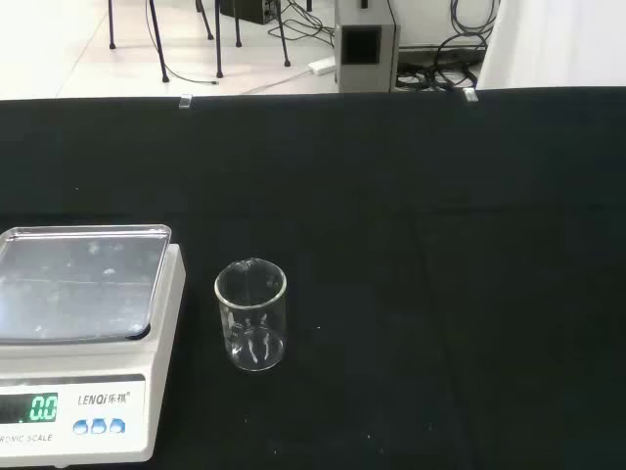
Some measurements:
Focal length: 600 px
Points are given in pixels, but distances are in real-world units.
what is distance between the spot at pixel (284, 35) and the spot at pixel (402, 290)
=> 235.5 centimeters
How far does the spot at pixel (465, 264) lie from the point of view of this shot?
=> 72.5 centimeters
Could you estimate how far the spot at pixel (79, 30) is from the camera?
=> 291.9 centimeters
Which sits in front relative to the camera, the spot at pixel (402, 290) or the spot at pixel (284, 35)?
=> the spot at pixel (402, 290)
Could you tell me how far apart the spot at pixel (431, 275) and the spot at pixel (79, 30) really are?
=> 275.6 centimeters
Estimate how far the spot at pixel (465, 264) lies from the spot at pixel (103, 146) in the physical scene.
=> 57.2 centimeters
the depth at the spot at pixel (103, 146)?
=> 92.5 centimeters
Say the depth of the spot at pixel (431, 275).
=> 71.1 centimeters
